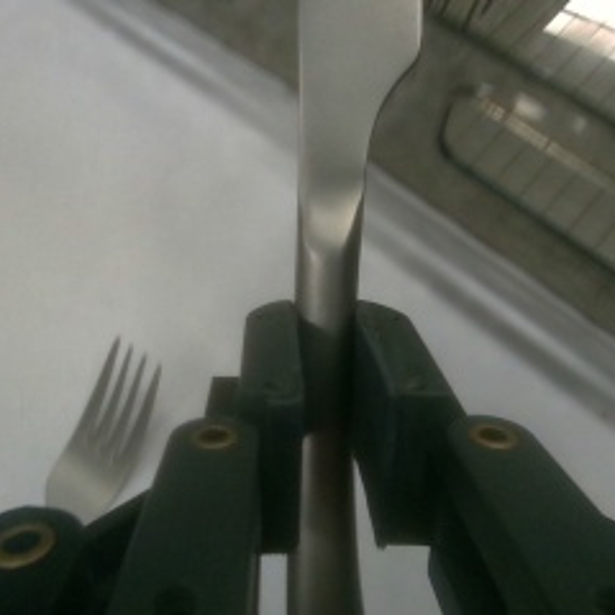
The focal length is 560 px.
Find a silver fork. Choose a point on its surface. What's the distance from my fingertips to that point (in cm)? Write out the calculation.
Where the fingertips would meet: at (317, 340), depth ≈ 11.2 cm
Silver fork: at (98, 457), depth ≈ 18.4 cm
Ahead = object depth - fingertip depth = 18.4 - 11.2 = 7.2 cm
Right of the fingertips ≈ -6.7 cm
Down from the fingertips ≈ 4.3 cm
Total distance = √(ahead² + right² + down²) = √(7.2² + (-6.7)² + 4.3²) = 10.7 cm
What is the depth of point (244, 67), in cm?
23.4
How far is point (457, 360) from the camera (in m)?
0.184
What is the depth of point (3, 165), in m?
0.229
